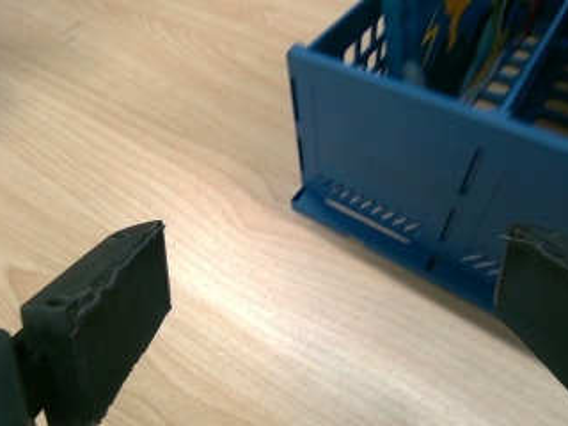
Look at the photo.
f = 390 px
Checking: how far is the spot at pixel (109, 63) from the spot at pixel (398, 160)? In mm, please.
About 290 millimetres.

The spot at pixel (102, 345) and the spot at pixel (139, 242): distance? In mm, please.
About 22 millimetres.

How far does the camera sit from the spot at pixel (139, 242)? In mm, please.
About 82 millimetres.

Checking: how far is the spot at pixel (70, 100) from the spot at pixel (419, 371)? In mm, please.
About 318 millimetres.

